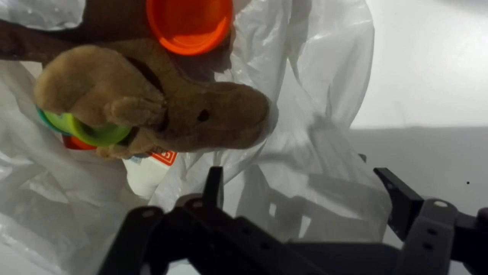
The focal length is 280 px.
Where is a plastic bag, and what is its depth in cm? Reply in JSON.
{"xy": [309, 164], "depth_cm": 18.5}
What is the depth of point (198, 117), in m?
0.16
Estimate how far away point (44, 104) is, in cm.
13.9
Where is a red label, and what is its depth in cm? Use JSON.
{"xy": [166, 157], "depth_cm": 21.1}
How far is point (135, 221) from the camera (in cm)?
10.3
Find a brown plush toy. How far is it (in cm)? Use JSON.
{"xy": [111, 80], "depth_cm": 14.3}
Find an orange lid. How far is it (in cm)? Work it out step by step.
Position in the image: (188, 22)
Edge pixels: (151, 27), (229, 27)
Span in the image = 229 - 151 = 78 px
Physical span ≈ 4.5 cm
Distance from the camera = focal length · physical span / span in the image = 280 · 4.5 / 78 = 16.2 cm
